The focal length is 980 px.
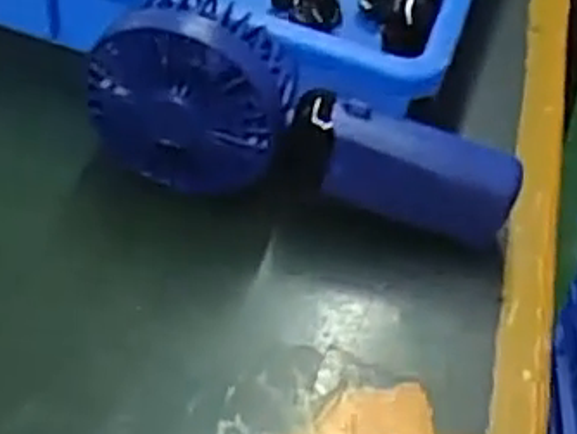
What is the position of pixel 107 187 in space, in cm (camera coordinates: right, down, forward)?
(-8.1, -1.3, 43.4)

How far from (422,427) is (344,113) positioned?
0.12m

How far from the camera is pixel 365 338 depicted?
15.47 inches

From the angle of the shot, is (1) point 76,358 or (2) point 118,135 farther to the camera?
(2) point 118,135

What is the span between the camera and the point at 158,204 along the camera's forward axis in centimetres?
43.0

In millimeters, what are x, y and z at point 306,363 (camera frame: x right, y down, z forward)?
(7, 56, 384)

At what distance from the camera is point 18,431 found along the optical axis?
0.35 metres

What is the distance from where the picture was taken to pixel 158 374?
1.241ft

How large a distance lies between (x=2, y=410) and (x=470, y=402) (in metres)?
0.17

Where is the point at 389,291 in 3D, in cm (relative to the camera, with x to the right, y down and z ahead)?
(4.1, 3.0, 41.2)

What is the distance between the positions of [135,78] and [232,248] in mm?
83

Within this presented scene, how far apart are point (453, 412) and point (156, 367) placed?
0.369 feet

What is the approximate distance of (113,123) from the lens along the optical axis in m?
0.42

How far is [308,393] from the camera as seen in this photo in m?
0.38

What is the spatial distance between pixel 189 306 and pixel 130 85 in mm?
94

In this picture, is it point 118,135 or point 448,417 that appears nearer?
point 448,417

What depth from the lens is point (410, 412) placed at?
14.59 inches

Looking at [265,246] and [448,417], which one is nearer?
[448,417]

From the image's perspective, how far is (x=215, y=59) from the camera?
382 mm

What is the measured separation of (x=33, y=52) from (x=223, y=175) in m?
0.13

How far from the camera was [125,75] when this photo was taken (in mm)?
399
